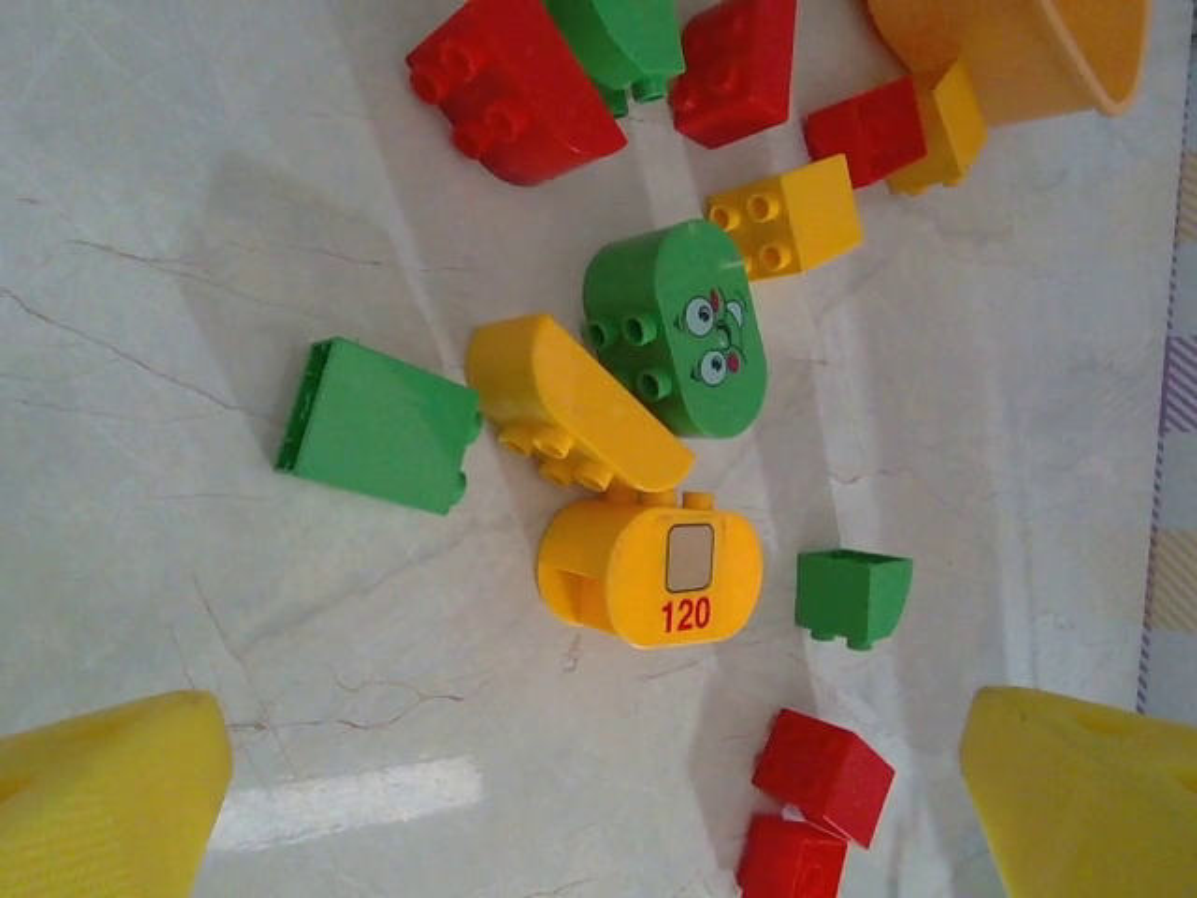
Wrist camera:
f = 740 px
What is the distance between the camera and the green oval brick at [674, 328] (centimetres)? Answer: 19.9 cm
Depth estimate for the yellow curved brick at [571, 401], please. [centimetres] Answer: 17.8 cm
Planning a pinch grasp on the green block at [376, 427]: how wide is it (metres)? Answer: 0.040 m
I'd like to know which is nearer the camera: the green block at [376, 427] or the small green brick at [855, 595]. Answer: the green block
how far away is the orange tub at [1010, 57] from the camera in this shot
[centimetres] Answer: 28.9 cm
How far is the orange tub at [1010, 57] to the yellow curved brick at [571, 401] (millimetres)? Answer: 251 mm
